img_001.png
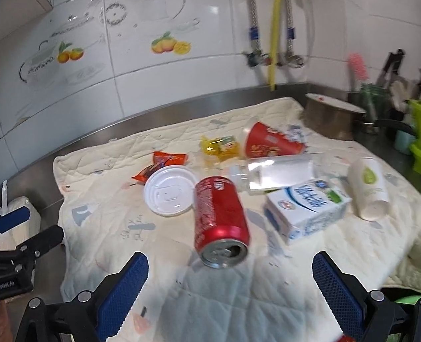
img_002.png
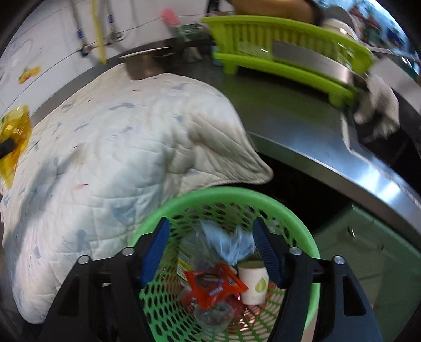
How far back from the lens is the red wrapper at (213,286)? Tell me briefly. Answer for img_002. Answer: Somewhere near 22.6 cm.
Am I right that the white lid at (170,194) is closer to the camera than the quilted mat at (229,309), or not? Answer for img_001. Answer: No
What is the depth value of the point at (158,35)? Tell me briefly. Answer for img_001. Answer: Approximately 40.7 cm.
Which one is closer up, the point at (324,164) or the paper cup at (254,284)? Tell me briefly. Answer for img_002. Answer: Should be the point at (324,164).
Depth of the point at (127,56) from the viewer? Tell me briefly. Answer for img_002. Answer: Roughly 35.6 cm.
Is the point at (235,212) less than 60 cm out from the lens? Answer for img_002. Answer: Yes
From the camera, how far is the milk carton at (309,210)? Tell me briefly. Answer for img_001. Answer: That's 22.6 cm.
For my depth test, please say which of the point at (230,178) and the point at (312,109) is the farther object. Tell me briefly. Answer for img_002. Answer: That's the point at (230,178).
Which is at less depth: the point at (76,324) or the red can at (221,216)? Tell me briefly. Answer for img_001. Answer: That would be the point at (76,324).
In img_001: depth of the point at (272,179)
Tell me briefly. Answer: Estimated at 32.0 cm.
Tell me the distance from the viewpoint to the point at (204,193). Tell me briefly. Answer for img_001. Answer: The camera is 25.1 cm from the point at (204,193).
